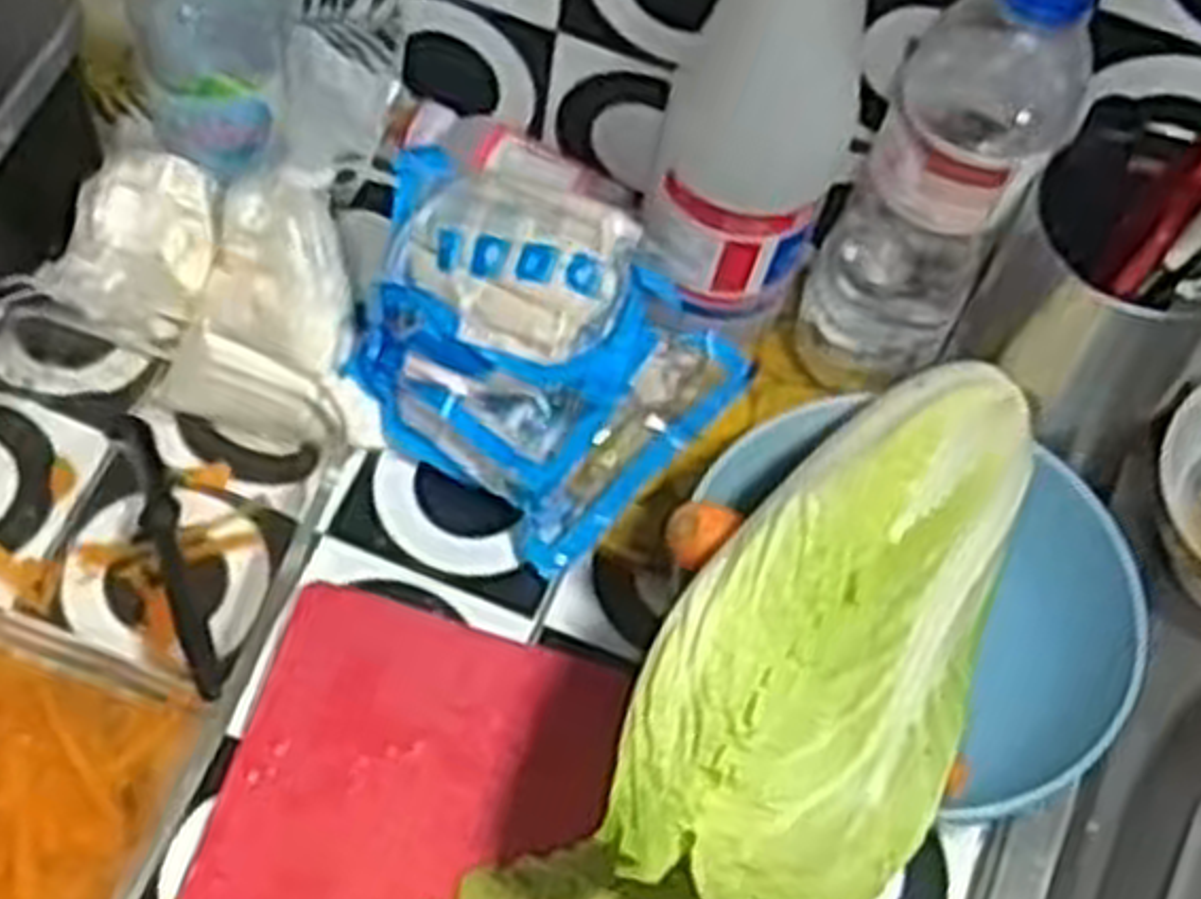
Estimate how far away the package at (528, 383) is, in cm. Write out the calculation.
Edge pixels: (397, 153), (698, 437)
Physical size: about 17.5 cm
Size in pixels = sqrt((698 - 397)^2 + (437 - 153)^2) = 414 px
Focal length: about 1670 px
Depth = focal length * physical size / size in pixels = 1670 * 17.5 / 414 = 70.6 cm
